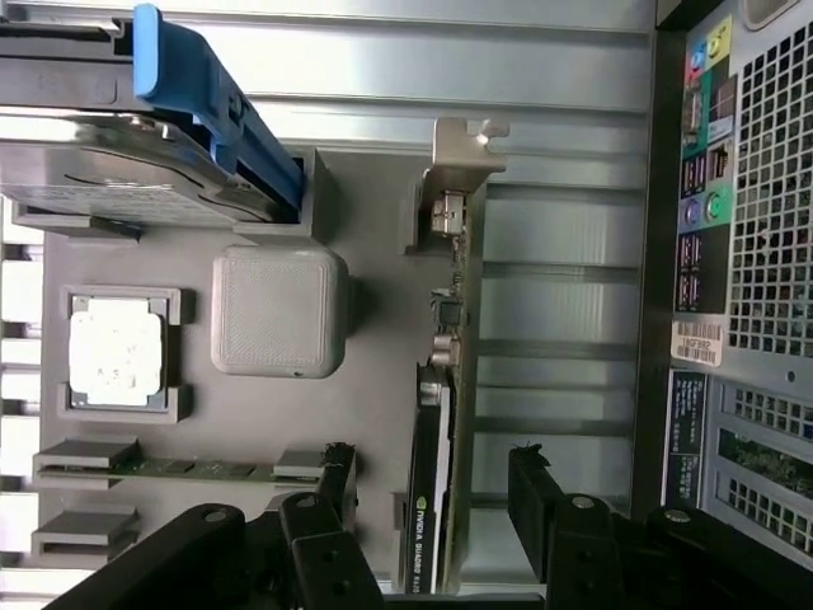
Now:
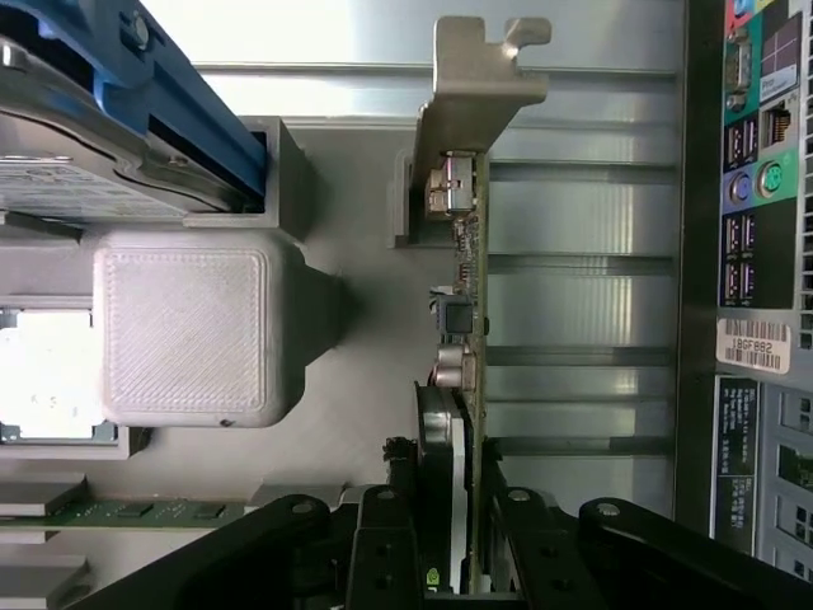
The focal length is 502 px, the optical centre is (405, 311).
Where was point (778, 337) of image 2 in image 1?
[714, 337]
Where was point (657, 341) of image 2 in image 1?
[622, 339]
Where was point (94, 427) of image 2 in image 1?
[149, 396]
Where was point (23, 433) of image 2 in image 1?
[90, 400]
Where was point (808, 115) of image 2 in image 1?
[739, 157]
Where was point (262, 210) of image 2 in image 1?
[297, 221]
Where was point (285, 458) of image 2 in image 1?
[305, 428]
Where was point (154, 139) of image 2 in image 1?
[235, 175]
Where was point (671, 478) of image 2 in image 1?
[631, 455]
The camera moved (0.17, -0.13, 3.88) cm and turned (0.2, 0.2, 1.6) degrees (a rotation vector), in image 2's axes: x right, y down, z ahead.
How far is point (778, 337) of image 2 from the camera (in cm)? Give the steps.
Match in image 1: (714, 337)
Lens distortion: small
With the camera's turn undone = (714, 337) rotated by (-0.2, -0.2, -1.6) degrees = (712, 330)
Parallax in x = 712 - 778 = -66 px
Pixels from centre = 712 - 405 = 307 px
Depth = (focal length · move right - pixels from centre · move ahead) / parallax = (502 · 0.17 - 307 · 3.88) / (-66) = (85.34 - 1191.16) / (-66) = -1105.82 / (-66) = 16.8 cm
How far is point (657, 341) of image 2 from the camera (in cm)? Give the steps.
Match in image 1: (622, 339)
Lens distortion: small
With the camera's turn undone = (622, 339) rotated by (-0.2, -0.2, -1.6) degrees = (621, 335)
Parallax in x = 621 - 657 = -36 px
Pixels from centre = 621 - 405 = 216 px
Depth = (focal length · move right - pixels from centre · move ahead) / parallax = (502 · 0.17 - 216 · 3.88) / (-36) = (85.34 - 838.08) / (-36) = -752.74 / (-36) = 20.9 cm
